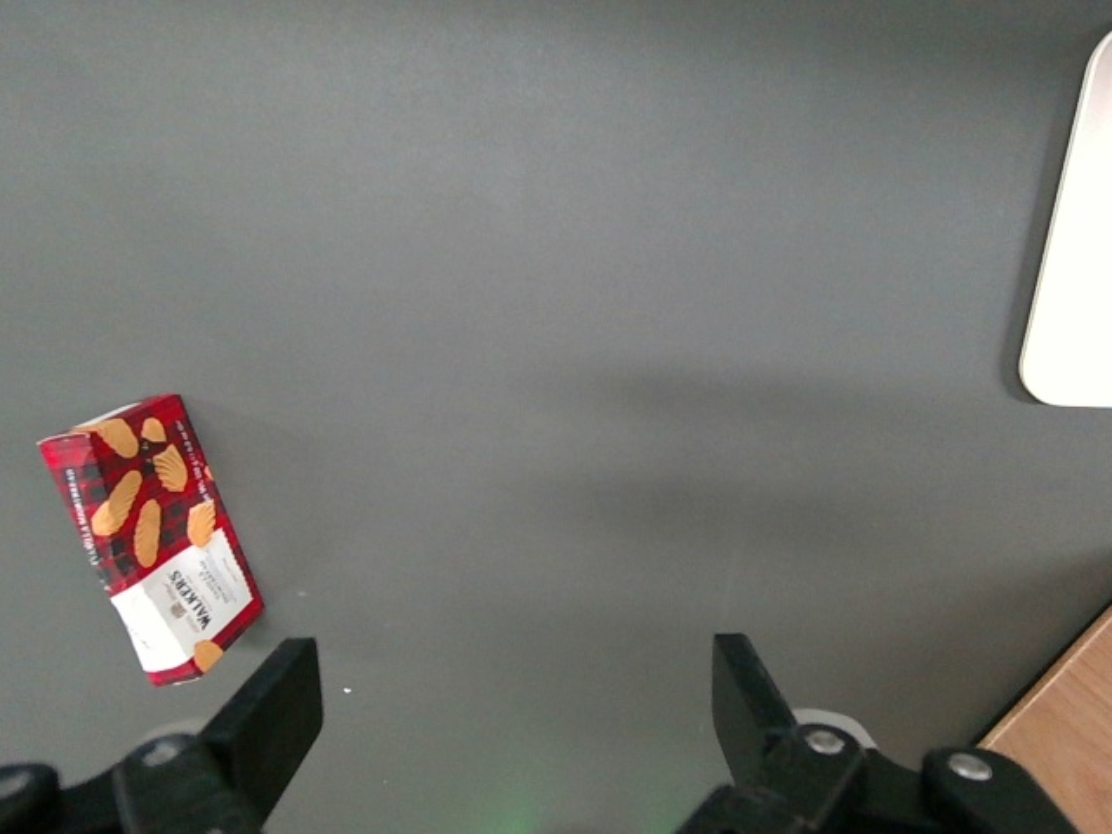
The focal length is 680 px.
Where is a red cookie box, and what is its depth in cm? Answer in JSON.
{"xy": [150, 536], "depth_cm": 52.3}
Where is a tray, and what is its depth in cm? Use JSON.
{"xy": [1076, 244], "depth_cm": 48.2}
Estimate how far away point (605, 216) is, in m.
0.502
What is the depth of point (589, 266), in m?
0.514
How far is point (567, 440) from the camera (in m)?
0.556
